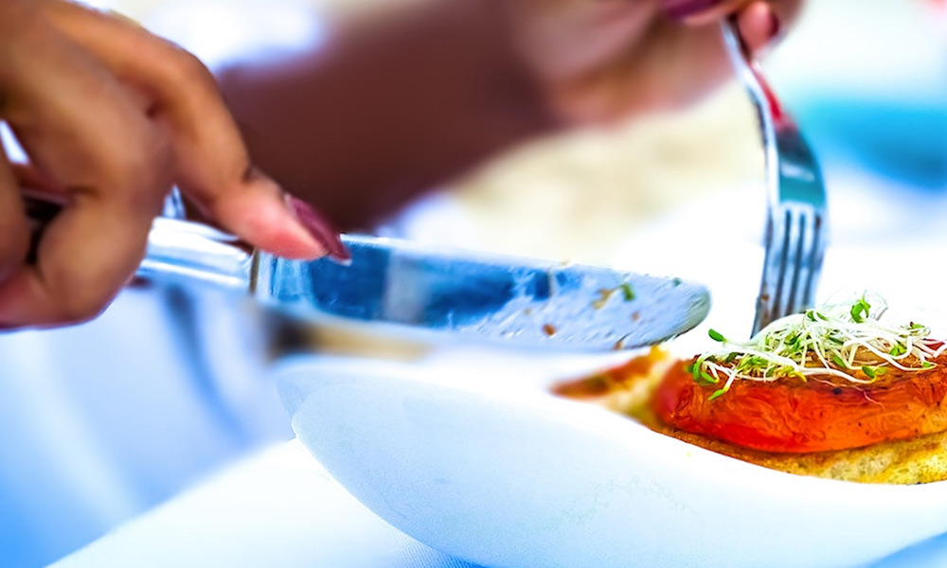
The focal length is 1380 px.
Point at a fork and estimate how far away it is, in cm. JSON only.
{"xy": [784, 198], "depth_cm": 48.6}
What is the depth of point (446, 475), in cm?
31.3
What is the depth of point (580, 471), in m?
0.30
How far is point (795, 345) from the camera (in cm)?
37.5
